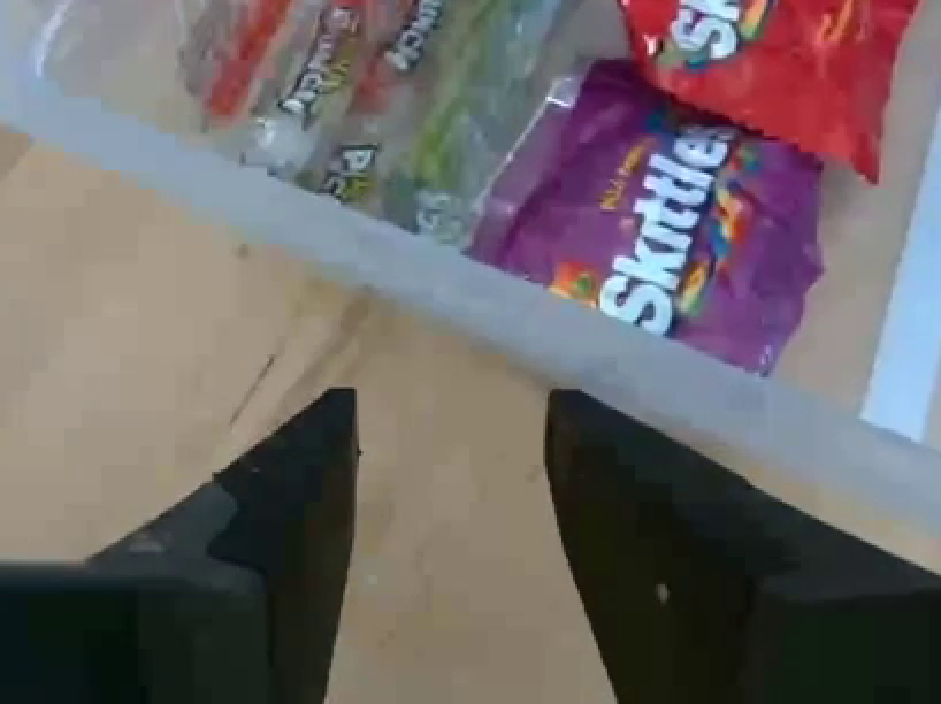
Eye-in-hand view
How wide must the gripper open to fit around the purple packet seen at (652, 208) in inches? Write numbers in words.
three inches
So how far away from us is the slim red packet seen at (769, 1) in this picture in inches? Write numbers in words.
six inches
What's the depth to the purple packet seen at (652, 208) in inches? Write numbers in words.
six inches
